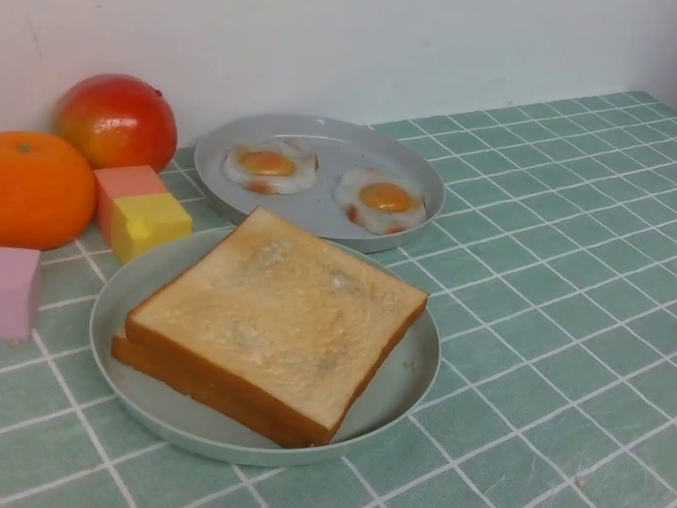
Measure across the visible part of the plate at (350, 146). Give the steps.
Actual size ≈ 19.2 cm
Opposite edges: (195, 151), (441, 206)
Apparent size = √((441 - 195)² + (206 - 151)²) = 252 px
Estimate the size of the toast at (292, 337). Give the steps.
Actual size ≈ 11.2 cm
Opposite edges: (177, 277), (370, 378)
Apparent size = √((370 - 177)² + (378 - 277)²) = 218 px
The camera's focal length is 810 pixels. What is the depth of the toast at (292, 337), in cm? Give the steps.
Depth = focal length × actual size / apparent size = 810 × 11.2 / 218 = 41.6 cm
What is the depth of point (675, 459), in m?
0.478
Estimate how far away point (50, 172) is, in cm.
47.1
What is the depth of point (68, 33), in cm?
53.2
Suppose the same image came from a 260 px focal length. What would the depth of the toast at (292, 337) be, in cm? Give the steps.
Depth = focal length × actual size / apparent size = 260 × 11.2 / 218 = 13.4 cm
